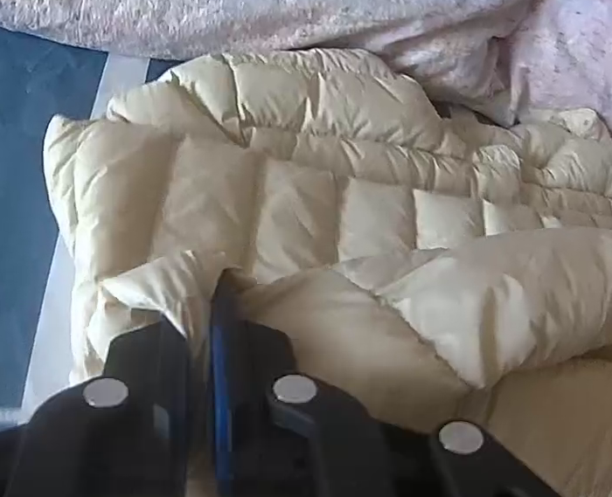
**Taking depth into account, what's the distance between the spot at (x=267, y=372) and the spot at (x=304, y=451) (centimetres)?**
About 1.7 centimeters.

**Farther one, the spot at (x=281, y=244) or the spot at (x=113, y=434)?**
The spot at (x=281, y=244).

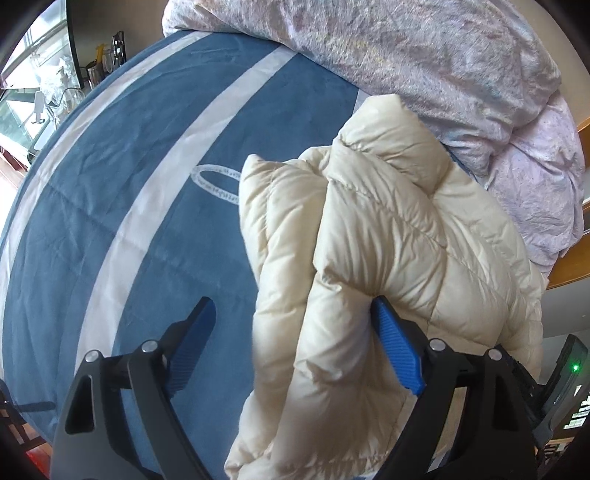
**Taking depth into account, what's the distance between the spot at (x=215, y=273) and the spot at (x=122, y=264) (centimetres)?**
About 6.3 centimeters.

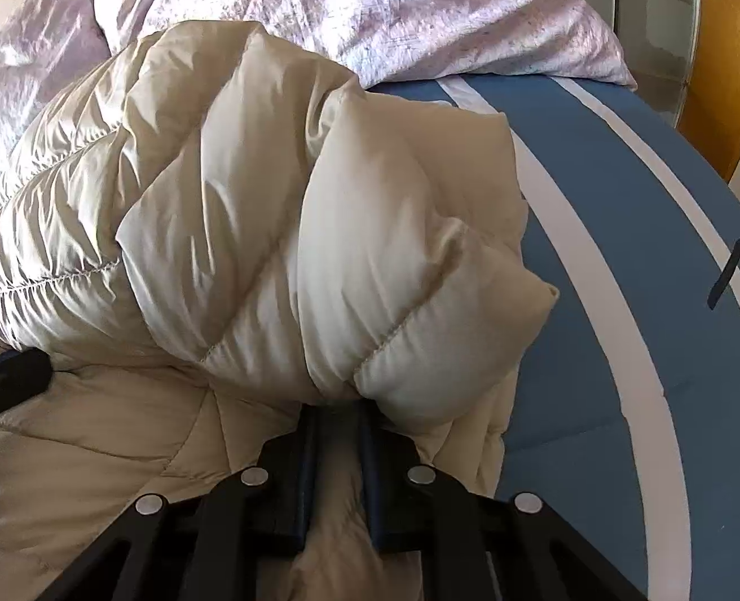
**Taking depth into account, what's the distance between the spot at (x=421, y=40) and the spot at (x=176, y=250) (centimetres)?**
About 29.0 centimeters.

